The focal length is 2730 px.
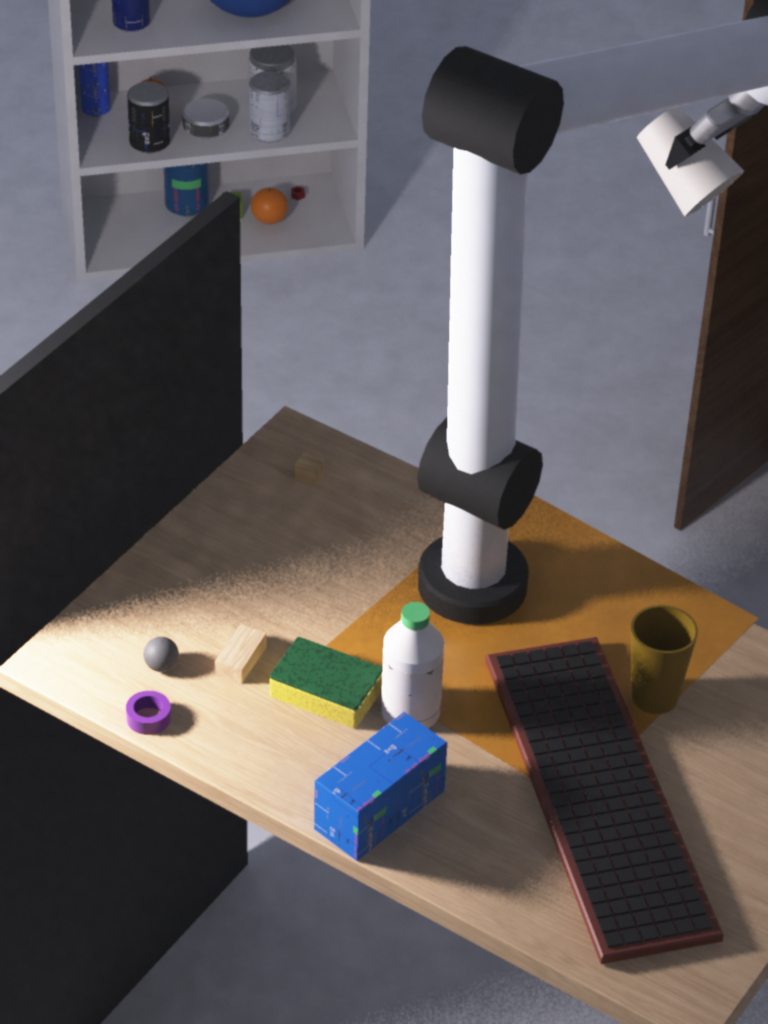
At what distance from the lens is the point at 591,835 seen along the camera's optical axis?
2857mm

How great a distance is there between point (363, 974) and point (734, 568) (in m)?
1.048

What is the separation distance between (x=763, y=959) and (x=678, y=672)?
34.7 centimetres

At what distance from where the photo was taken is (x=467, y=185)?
8.869ft

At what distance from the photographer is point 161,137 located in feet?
16.112

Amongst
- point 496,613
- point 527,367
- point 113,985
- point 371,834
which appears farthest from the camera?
point 527,367

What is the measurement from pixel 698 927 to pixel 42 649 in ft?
2.635

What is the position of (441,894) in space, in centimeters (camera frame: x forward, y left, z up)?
(281.6, -5.9, -39.4)

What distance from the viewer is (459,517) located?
9.942 feet

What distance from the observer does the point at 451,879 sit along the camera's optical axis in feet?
9.288

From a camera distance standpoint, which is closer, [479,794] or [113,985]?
[479,794]

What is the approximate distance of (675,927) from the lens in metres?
2.774

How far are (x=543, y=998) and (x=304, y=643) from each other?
1.068 m

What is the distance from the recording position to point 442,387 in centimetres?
486.3

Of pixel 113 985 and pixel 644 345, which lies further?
pixel 644 345

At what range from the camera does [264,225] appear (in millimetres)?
5170

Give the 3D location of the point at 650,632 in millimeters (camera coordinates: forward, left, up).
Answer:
(2998, -292, -132)
